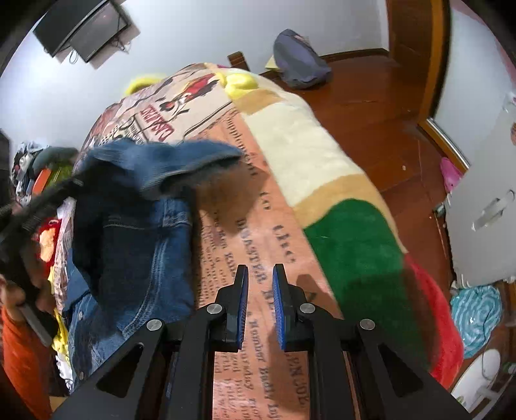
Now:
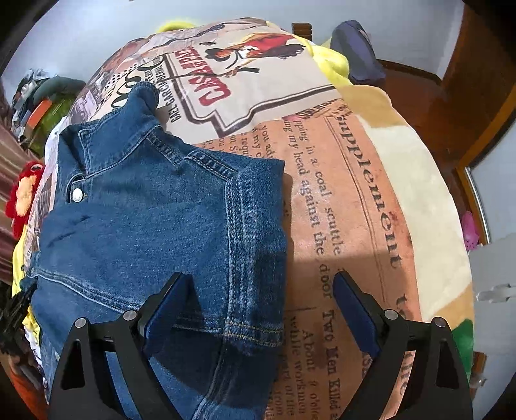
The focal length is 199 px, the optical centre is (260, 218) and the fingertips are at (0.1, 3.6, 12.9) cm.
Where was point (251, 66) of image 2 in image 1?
[185, 108]
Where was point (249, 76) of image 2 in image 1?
[183, 115]
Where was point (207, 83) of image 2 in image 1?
[161, 128]
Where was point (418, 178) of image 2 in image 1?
[280, 128]
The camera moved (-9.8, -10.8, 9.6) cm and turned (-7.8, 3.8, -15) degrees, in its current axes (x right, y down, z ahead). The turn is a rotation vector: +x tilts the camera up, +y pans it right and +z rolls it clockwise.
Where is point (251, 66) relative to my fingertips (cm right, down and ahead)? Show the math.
Same point in image 1: (185, 108)
Lens distortion: too large to triangulate
Estimated depth ≈ 21.3 cm
Right of the camera ≈ -1.1 cm
Down from the camera ≈ -20.7 cm
From the fingertips = (right, down, depth) - fingertips = (-1.1, -20.7, 21.3) - (0.1, 3.6, 12.9) = (-1.2, -24.3, 8.4) cm
Between the fingers? no
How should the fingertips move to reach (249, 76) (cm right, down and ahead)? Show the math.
Same point in image 1: (183, 115)
Lens distortion: too large to triangulate
Estimated depth ≈ 20.4 cm
Right of the camera ≈ -1.4 cm
Down from the camera ≈ -17.9 cm
From the fingertips = (right, down, depth) - fingertips = (-1.4, -17.9, 20.4) - (0.1, 3.6, 12.9) = (-1.5, -21.5, 7.5) cm
Between the fingers? no
